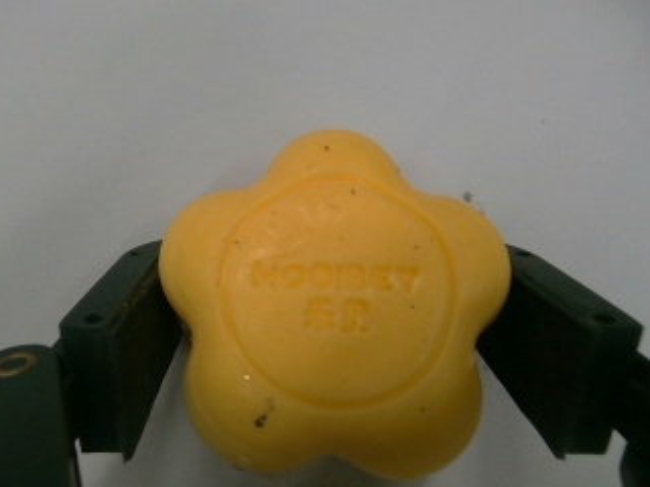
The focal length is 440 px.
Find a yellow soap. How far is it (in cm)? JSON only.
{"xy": [334, 272], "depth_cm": 6.5}
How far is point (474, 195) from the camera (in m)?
0.117
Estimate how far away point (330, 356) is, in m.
0.062
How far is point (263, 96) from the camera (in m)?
0.127
